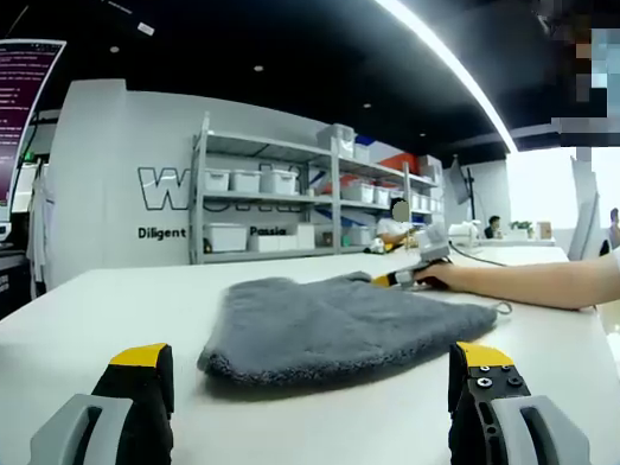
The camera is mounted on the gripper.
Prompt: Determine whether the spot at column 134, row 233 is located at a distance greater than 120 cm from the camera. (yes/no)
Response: yes

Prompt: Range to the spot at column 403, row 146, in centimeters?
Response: 469.1 cm

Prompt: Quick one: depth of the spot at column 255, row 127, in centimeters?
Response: 297.5 cm

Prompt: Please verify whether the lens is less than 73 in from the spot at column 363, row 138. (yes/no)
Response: no

